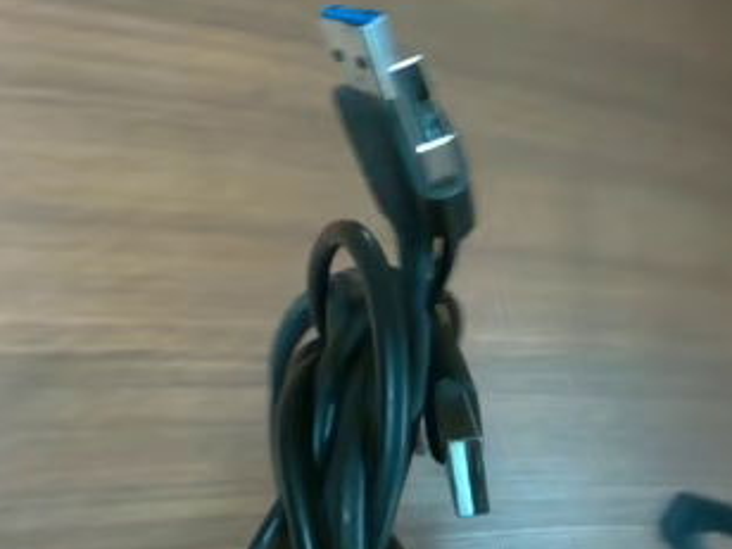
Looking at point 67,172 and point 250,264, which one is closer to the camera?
point 67,172

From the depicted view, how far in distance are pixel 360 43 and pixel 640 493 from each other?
34.4 cm

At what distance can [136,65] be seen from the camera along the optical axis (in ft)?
1.10

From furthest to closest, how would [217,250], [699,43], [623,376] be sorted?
1. [699,43]
2. [623,376]
3. [217,250]

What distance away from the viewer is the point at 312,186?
35.8cm

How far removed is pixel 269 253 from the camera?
0.34 meters

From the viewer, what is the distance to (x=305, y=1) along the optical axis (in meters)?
0.39

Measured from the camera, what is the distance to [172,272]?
31.8 centimetres

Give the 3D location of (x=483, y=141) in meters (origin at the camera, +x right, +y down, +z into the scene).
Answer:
(0.061, -0.070, 0.411)

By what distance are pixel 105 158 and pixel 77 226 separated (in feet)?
0.11

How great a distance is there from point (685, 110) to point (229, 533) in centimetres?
37.7

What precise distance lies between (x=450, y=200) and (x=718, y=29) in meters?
0.49

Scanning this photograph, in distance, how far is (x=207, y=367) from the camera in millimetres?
313

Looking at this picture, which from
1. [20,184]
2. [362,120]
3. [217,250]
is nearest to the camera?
[362,120]

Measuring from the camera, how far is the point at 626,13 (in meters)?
0.49

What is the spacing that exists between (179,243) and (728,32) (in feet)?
1.35

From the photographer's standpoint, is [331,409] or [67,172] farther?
[67,172]

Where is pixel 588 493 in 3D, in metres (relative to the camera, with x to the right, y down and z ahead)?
(0.109, 0.107, 0.378)

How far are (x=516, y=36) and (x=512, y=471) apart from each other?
9.50 inches

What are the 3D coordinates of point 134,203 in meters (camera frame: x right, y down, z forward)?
(-0.096, -0.030, 0.319)

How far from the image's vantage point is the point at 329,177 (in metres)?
0.36

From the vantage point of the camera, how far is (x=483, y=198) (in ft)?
1.31
